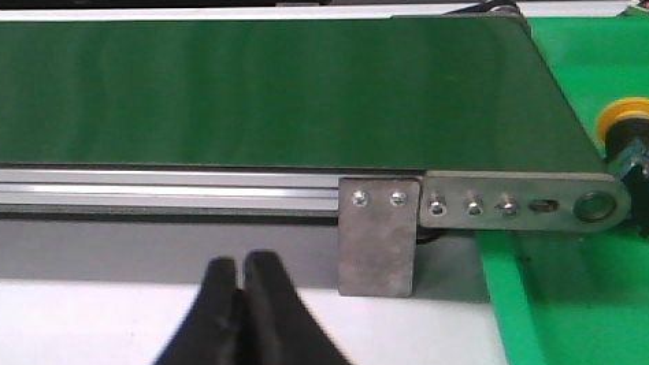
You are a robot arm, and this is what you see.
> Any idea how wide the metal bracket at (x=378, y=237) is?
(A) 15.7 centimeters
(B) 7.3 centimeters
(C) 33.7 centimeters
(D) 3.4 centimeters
(D) 3.4 centimeters
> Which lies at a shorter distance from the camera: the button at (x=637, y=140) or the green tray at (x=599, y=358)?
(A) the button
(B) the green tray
(B) the green tray
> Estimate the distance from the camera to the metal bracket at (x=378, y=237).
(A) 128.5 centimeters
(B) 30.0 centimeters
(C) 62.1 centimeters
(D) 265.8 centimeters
(B) 30.0 centimeters
